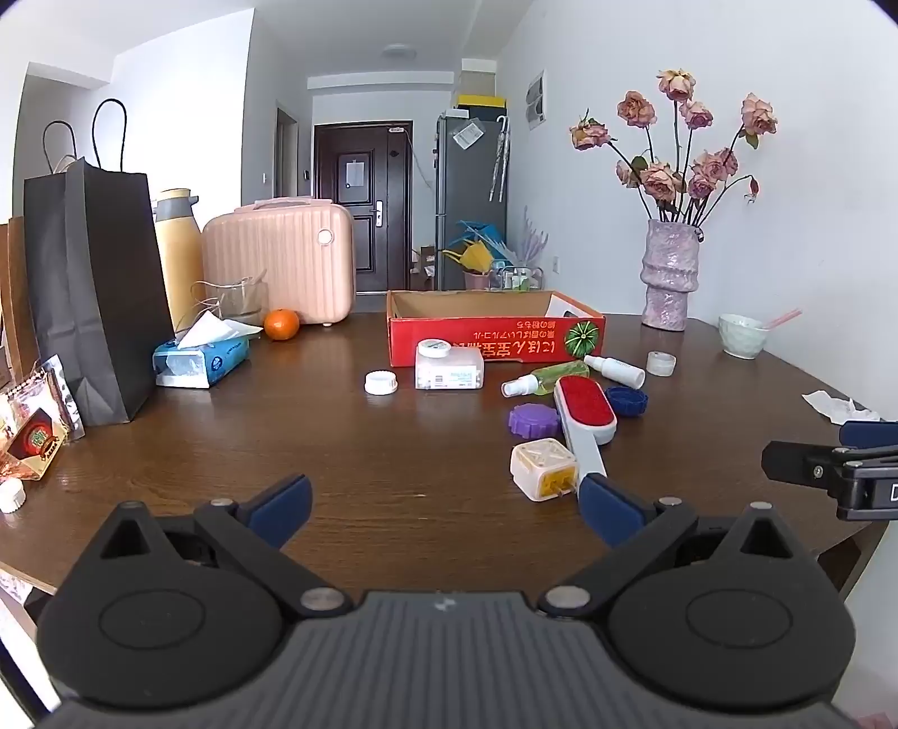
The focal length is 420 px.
Question: If the green spray bottle at [547, 377] and the white lid were both pushed rightward across the camera's view, which of the white lid or the green spray bottle at [547, 377] would be in the lead?
Answer: the green spray bottle

Question: To stop the white lid from being pushed sideways into the cream plug cube at [543, 467], which side of the white lid should a stopper go on, left or right, as the camera sees it?
Answer: right

Question: In a vertically flipped version of this photo, is the black paper bag at [96, 280] on the right or left?
Answer: left

Question: If the photo were mistakenly rotated 180 degrees and then flipped top-to-bottom, which side of centre would the black paper bag at [96, 280] be on, left or right?
Answer: right

